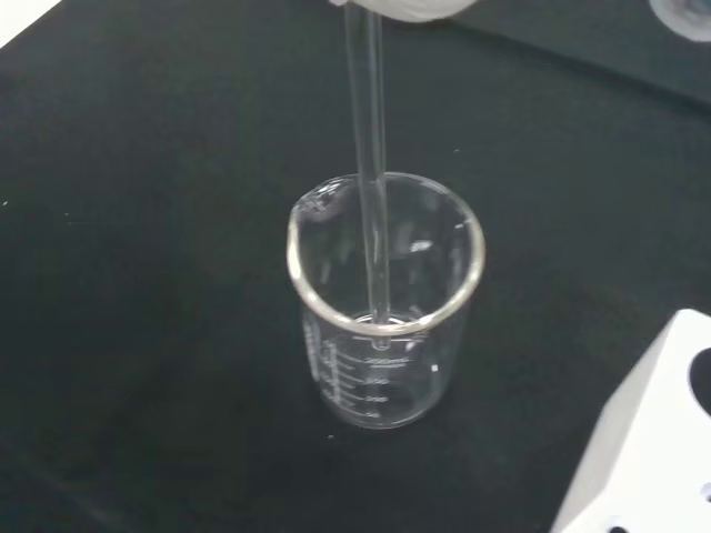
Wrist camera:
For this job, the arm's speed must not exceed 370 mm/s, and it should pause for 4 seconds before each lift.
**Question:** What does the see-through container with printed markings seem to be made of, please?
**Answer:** Clear glass

**Question:** How far away from the viewer does the rack near (x=649, y=444) sit? Measure in mm.
**Answer:** Around 208 mm.

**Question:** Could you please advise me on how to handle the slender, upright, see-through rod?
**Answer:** Grip it gently and move it slowly so that it doesn't knock against anything and break.

**Question:** How far into the scene is pixel (x=544, y=78), counting from the camera? Measure in mm.
**Answer:** Around 425 mm.

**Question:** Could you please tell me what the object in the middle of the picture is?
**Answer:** A beaker

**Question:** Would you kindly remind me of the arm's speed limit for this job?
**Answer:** The arm's speed must not exceed 370 mm/s.

**Question:** Nearer to camera: pixel (x=608, y=258), or pixel (x=642, y=478)?
**Answer:** Pixel (x=642, y=478).

